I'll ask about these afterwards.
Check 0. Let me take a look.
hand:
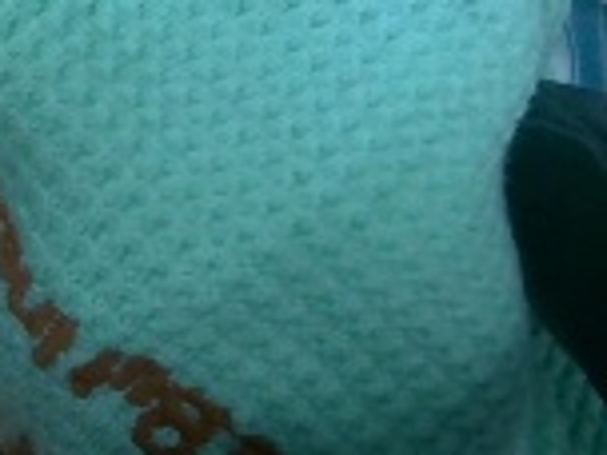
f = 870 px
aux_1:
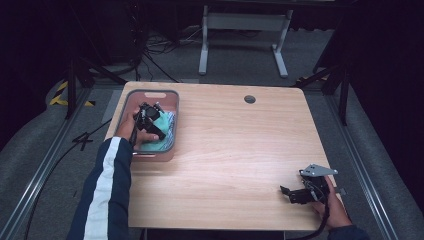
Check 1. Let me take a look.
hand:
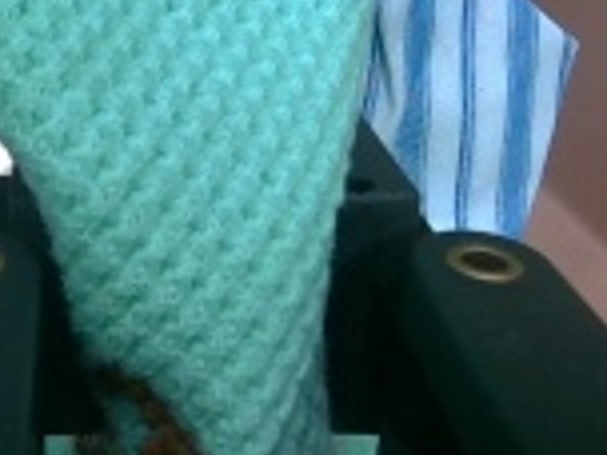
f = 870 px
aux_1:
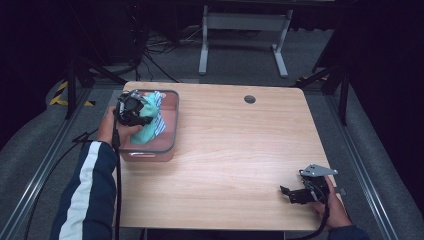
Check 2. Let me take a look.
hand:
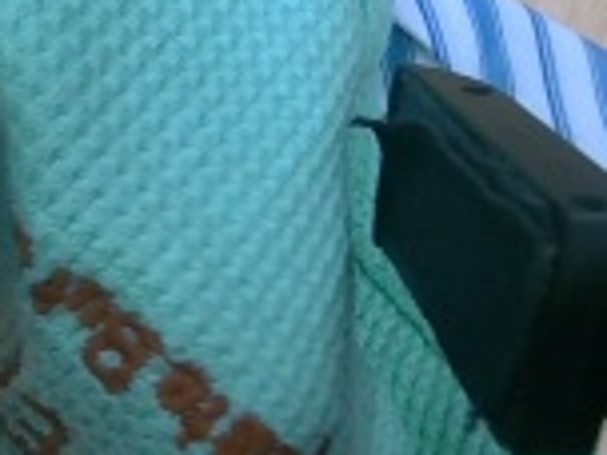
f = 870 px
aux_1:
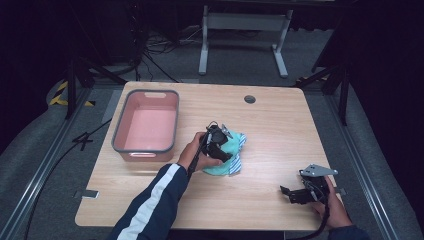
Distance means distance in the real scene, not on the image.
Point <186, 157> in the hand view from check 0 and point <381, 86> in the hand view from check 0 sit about 19 mm from each other.
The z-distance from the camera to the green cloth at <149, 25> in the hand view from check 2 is 78 mm.
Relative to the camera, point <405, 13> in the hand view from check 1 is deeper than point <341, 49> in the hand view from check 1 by 114 mm.
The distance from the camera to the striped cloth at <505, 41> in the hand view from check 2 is 132 mm.
